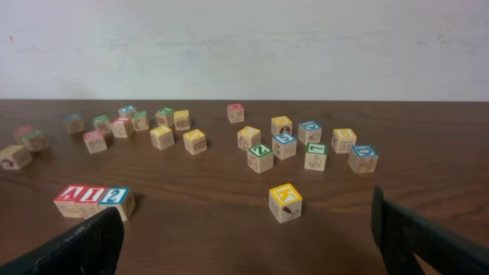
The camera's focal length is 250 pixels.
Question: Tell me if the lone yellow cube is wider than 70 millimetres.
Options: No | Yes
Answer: No

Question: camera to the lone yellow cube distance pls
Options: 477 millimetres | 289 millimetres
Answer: 289 millimetres

